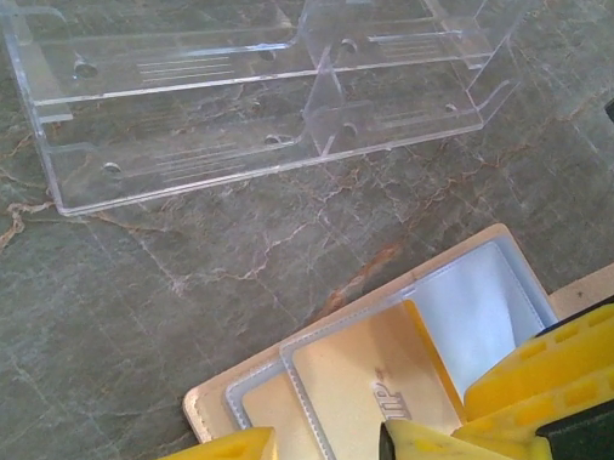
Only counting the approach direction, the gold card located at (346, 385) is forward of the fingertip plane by 65 mm.
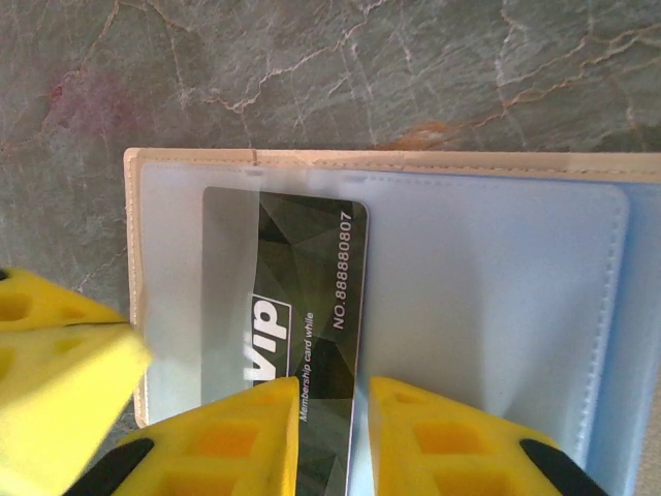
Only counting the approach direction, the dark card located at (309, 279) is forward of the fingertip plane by 18 mm.
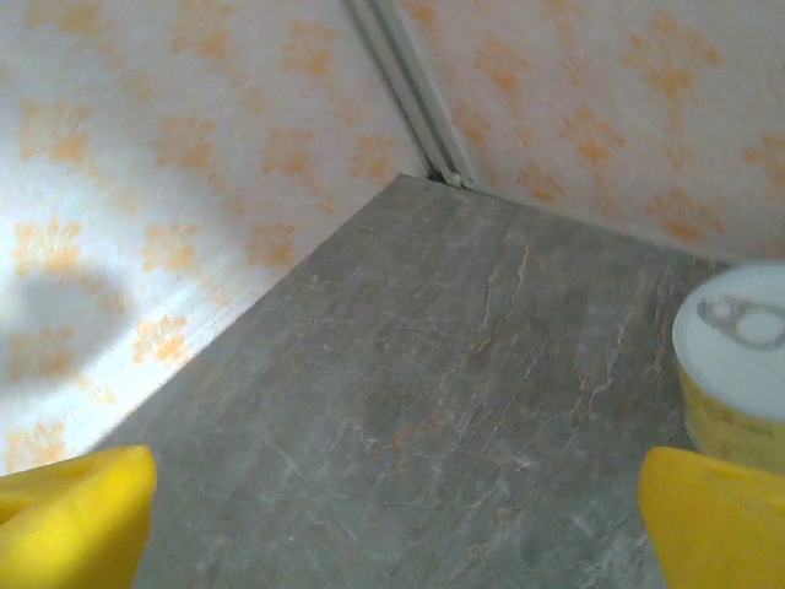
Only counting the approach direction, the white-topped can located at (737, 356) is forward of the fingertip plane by 83 mm.
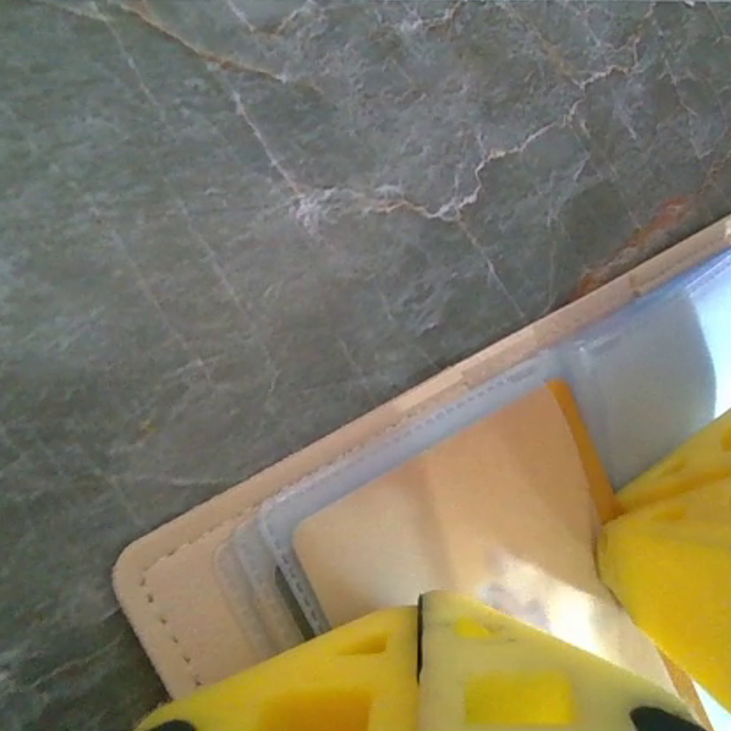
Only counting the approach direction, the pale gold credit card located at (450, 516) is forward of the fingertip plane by 18 mm.
